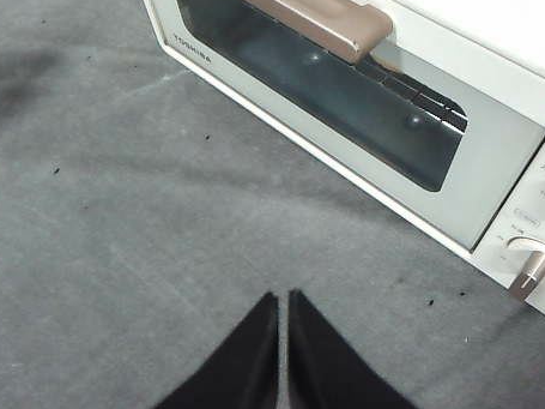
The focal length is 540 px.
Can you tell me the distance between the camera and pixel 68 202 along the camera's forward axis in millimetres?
427

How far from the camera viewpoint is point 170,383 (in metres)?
0.360

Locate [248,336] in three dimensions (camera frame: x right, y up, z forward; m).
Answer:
(-0.004, -0.024, 0.099)

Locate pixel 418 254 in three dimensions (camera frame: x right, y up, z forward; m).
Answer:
(0.105, -0.036, 0.390)

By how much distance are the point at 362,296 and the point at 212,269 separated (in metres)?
0.108

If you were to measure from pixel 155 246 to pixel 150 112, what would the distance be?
127mm

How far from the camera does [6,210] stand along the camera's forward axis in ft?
1.402

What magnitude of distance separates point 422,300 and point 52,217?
283 millimetres

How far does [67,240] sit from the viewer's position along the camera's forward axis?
41.2cm

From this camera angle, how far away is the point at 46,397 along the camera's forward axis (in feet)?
1.184

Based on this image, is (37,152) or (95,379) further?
(37,152)

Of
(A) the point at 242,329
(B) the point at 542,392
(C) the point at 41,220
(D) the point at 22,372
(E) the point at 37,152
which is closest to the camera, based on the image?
(A) the point at 242,329

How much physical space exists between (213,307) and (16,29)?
0.347 meters

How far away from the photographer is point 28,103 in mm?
476

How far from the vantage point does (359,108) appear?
0.320 meters

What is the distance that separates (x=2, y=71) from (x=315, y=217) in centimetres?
32.1

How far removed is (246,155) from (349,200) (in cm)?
9.2

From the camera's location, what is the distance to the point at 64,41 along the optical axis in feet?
1.672

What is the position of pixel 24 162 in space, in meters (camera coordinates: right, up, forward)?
(-0.204, 0.035, 0.448)

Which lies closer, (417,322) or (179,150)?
(417,322)

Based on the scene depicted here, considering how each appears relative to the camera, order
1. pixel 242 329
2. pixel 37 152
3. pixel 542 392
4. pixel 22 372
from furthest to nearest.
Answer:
1. pixel 37 152
2. pixel 22 372
3. pixel 542 392
4. pixel 242 329

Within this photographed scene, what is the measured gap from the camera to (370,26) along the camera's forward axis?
23.5 cm

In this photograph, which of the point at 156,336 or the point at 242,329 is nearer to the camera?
the point at 242,329
